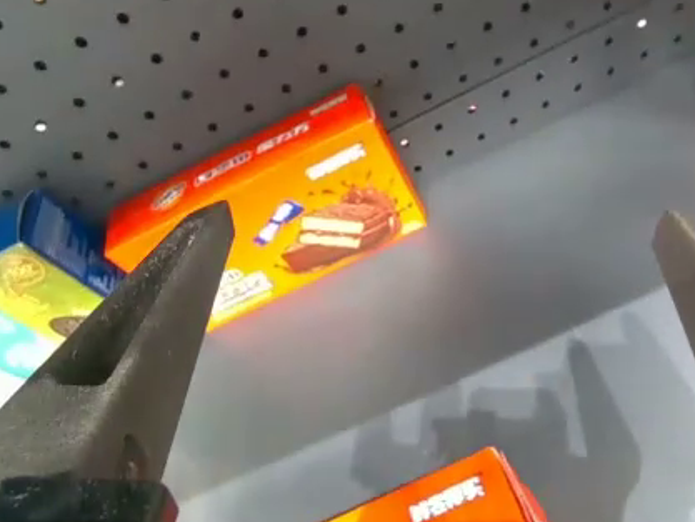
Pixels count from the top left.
Operator: is pixel [594, 487] more distant from the lens than pixel [364, 457]
Robot: no
Operator: Out of pixel [532, 321] and pixel [597, 70], which is closer in?
Robot: In the comparison between pixel [532, 321] and pixel [597, 70], the closer to the camera is pixel [532, 321].
Operator: How far apart are pixel [532, 321] and pixel [594, 487] in real space, point to point? [mm]
Robot: The estimated distance from pixel [594, 487] to pixel [532, 321] is 92 mm.
Operator: how much further back is pixel [379, 89] compared to pixel [639, 336]
[mm]
Robot: From the viewpoint, pixel [379, 89] is farther than pixel [639, 336] by approximately 64 mm.
